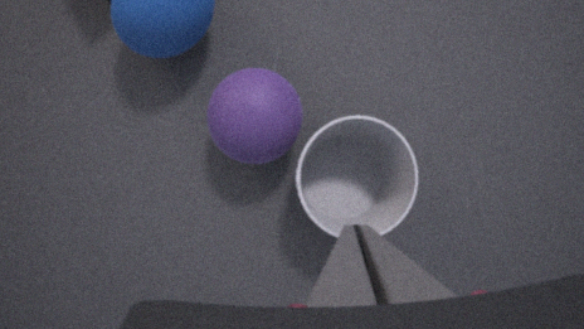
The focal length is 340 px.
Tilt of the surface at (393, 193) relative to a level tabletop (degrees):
84 degrees
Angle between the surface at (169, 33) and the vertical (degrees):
27 degrees
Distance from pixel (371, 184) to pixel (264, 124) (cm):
8 cm
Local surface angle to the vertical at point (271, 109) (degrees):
68 degrees
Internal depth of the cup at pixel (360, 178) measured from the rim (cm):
4 cm
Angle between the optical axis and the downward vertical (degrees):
3 degrees
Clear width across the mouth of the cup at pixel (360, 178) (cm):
6 cm
